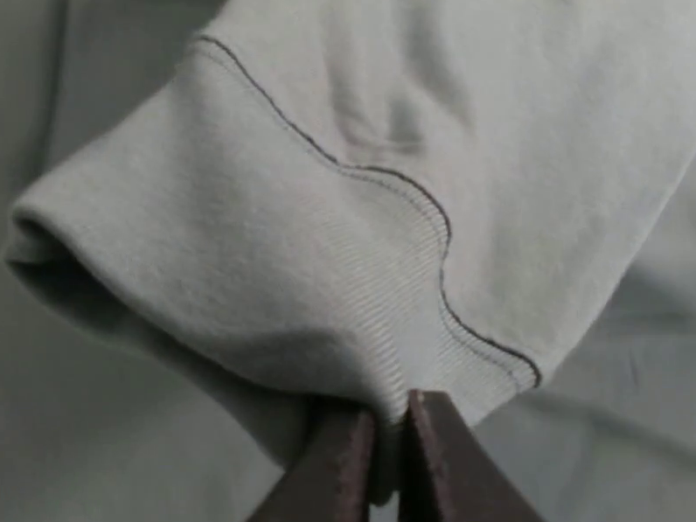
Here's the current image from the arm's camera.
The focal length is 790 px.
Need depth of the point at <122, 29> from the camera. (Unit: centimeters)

26.5

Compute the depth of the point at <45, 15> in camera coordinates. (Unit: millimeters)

261

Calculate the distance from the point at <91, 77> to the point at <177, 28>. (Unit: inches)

1.3

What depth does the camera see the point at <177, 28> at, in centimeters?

26.9

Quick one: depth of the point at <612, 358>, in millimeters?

333

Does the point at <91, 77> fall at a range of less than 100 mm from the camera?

nope

